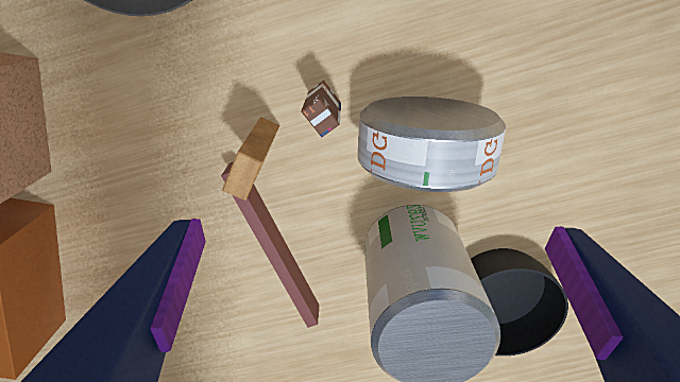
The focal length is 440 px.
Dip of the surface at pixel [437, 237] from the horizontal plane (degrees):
90
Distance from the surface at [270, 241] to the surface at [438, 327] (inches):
5
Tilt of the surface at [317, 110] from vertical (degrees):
90
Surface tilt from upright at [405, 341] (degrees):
90
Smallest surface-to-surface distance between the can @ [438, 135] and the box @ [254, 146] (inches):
2
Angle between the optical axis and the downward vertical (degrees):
25
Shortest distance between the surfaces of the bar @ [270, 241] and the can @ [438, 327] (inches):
2
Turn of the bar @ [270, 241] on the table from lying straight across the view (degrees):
67
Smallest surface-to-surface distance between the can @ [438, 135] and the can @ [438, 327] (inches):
2
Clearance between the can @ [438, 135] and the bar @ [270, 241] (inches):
3
